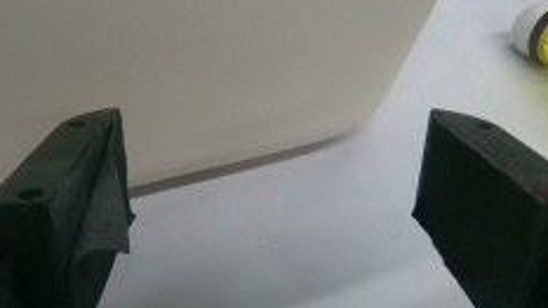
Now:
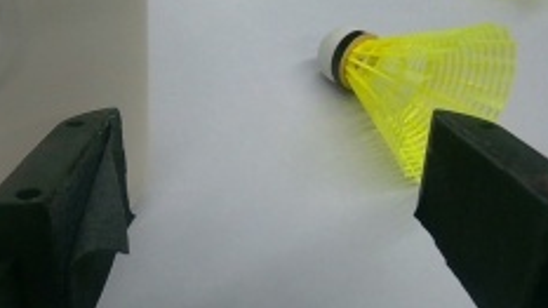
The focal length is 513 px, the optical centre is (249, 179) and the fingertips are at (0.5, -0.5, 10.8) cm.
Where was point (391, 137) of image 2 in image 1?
out of view
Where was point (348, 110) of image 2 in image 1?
[540, 79]
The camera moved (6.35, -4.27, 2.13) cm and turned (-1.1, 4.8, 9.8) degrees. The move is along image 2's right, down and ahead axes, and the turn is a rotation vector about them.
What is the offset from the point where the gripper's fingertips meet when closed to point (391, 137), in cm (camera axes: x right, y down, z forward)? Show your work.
Same point in image 1: out of view, so can't triangulate
Depth by eye ~ 21.0 cm
Right of the camera = (x - centre x) * depth / focal length = (391 - 249) * 21.0 / 513 = 5.8 cm
Down from the camera = (y - centre y) * depth / focal length = (137 - 179) * 21.0 / 513 = -1.7 cm
Offset = (right, down, depth) - fingertips = (5.8, -1.7, 21.0) - (0.5, -0.5, 10.8) = (5.3, -1.2, 10.2) cm
Between the fingers? no
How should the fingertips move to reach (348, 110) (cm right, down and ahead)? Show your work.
Same point in image 1: (540, 79)
Lens distortion: small
Corrected for the turn = (540, 79) rotated by (1.1, -4.8, -9.8) degrees = (466, 30)
Parallax in x = 466 - 348 = 118 px
Pixels from centre = 466 - 249 = 217 px
Depth = (focal length * move right - pixels from centre * move ahead) / parallax = (513 * 6.35 - 217 * 2.13) / 118 = (3257.55 - 462.21) / 118 = 2795.34 / 118 = 23.7 cm
Right of the camera = (x - centre x) * depth / focal length = (348 - 249) * 23.7 / 513 = 4.6 cm
Down from the camera = (y - centre y) * depth / focal length = (110 - 179) * 23.7 / 513 = -3.2 cm
Offset = (right, down, depth) - fingertips = (4.6, -3.2, 23.7) - (0.5, -0.5, 10.8) = (4.1, -2.7, 12.9) cm
Between the fingers? no
